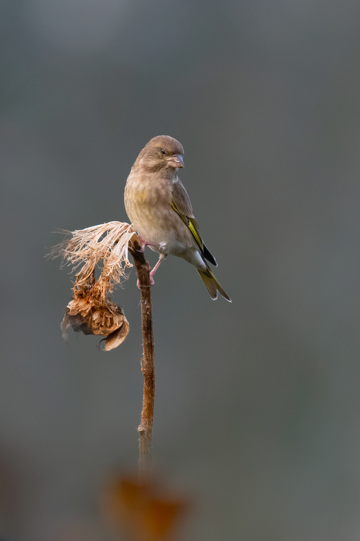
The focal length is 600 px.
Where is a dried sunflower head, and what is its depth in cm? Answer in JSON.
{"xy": [92, 291], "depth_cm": 43.2}
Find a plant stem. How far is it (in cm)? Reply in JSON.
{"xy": [147, 359], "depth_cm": 40.7}
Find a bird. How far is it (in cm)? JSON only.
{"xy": [166, 210], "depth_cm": 54.6}
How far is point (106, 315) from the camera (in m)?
0.423
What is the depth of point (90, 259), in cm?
44.1
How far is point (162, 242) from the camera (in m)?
0.538
